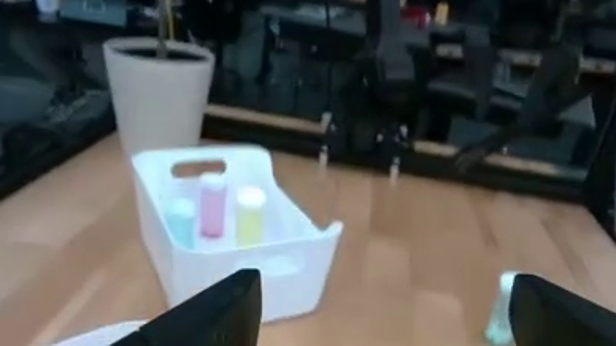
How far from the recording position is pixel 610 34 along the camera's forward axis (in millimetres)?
454

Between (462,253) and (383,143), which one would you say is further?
(383,143)

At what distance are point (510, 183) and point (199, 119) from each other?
1.526 feet

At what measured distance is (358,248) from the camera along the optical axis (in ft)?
1.819

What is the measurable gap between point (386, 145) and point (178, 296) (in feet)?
1.550

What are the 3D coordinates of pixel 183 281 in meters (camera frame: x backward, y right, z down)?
(-0.378, -0.091, 0.080)

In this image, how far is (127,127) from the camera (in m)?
0.675

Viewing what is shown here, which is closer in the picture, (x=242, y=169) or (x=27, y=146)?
(x=242, y=169)

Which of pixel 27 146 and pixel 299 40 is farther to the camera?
pixel 299 40

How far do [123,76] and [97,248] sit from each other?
0.776 feet

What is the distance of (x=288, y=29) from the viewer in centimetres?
124.7

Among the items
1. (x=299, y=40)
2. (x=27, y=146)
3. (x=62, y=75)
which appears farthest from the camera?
(x=62, y=75)

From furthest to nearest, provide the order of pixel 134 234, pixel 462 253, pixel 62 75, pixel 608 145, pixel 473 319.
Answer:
pixel 62 75, pixel 608 145, pixel 462 253, pixel 134 234, pixel 473 319

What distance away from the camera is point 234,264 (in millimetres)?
374

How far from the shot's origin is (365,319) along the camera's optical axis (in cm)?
44.0

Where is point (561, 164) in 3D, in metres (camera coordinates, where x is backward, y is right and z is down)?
(-0.901, 0.457, -0.016)

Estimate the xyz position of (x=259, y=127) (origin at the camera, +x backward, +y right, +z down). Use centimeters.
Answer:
(-83.0, -7.6, -7.1)

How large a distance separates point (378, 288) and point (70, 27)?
1917 millimetres

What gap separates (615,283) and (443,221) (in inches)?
8.17

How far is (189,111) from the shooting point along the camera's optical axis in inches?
26.52

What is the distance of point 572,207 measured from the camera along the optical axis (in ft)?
2.453

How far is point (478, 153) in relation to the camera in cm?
76.0

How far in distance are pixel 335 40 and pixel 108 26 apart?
1.156 meters
